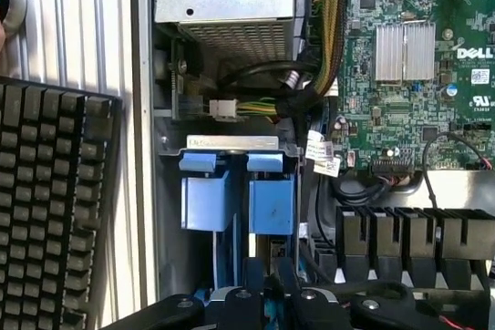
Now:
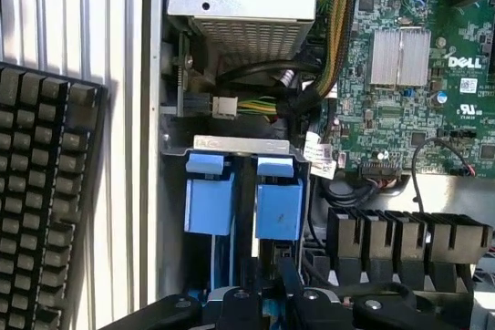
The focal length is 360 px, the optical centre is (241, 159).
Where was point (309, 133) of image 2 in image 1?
[311, 132]
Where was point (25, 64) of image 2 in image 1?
[48, 81]
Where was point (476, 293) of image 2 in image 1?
[493, 290]
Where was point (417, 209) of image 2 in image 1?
[429, 205]
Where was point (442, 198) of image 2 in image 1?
[461, 194]
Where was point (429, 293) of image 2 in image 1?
[441, 291]
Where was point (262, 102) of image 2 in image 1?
[262, 103]
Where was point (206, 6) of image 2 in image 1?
[190, 12]
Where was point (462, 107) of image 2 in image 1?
[475, 99]
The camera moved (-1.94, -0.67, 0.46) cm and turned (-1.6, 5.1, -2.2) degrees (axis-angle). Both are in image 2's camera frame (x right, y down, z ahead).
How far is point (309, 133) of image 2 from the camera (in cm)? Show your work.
Same point in image 1: (311, 132)
Lens distortion: small
Corrected for the turn = (311, 132) rotated by (1.6, -5.1, 2.2) degrees = (280, 124)
Disparity in x = 280 − 309 = -29 px
Pixels from centre = 280 − 241 = 39 px
Depth = (focal length × move right − pixels from centre × move ahead) ÷ disparity = (360 × (-1.94) − 39 × 0.46) ÷ (-29) = (-698.4 − 17.94) ÷ (-29) = -716.34 ÷ (-29) = 24.7 cm
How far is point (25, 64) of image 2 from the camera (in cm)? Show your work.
Same point in image 1: (48, 81)
Lens distortion: small
Corrected for the turn = (48, 81) rotated by (1.6, -5.1, 2.2) degrees = (7, 57)
Disparity in x = 7 − 25 = -18 px
Pixels from centre = 7 − 241 = -234 px
Depth = (focal length × move right − pixels from centre × move ahead) ÷ disparity = (360 × (-1.94) − (-234) × 0.46) ÷ (-18) = (-698.4 − (-107.64)) ÷ (-18) = -590.76 ÷ (-18) = 32.8 cm
